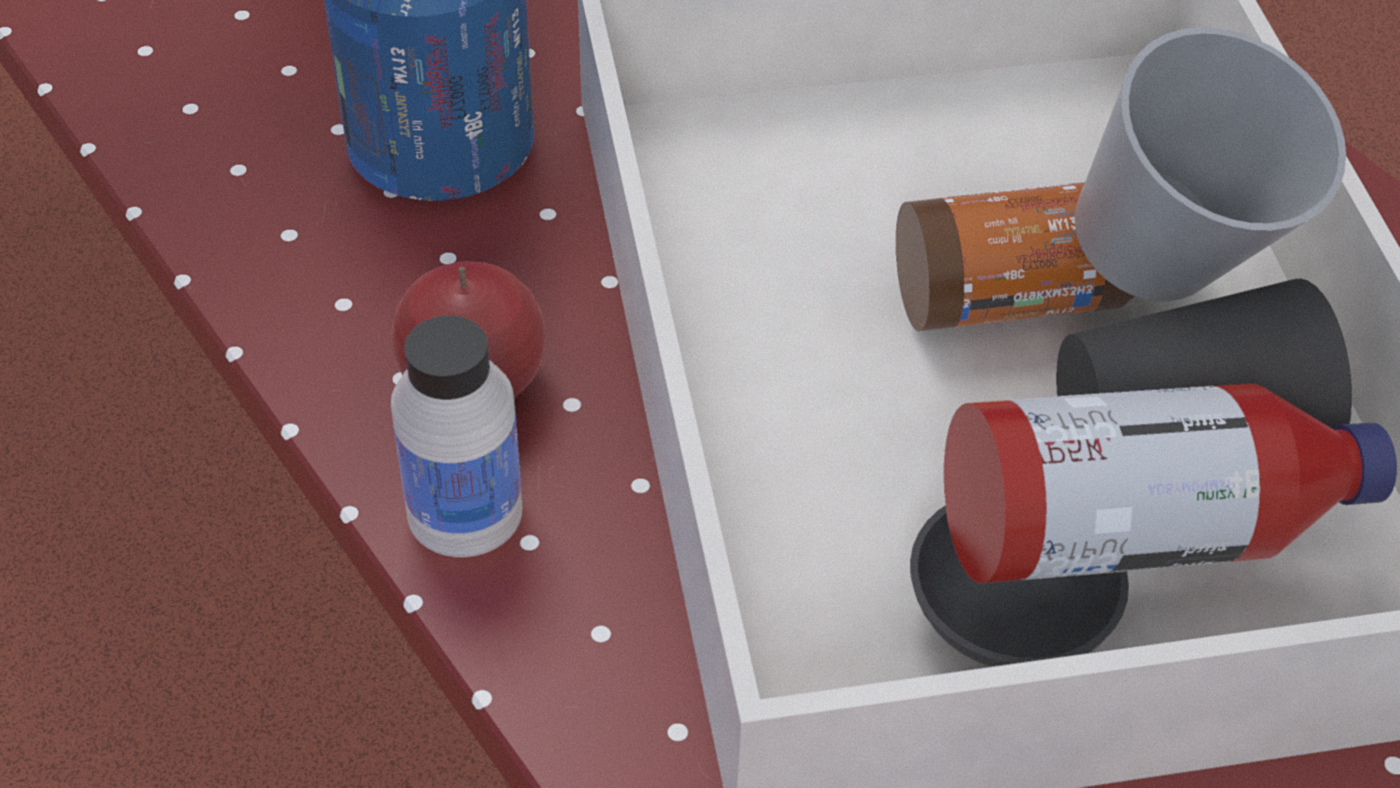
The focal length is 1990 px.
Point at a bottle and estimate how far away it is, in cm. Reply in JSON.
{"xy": [456, 440], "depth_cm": 72.7}
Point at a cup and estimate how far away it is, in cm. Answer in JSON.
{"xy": [1214, 154], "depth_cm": 82.2}
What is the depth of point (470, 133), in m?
0.880
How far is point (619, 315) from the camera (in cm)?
86.6
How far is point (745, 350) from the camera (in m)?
0.849
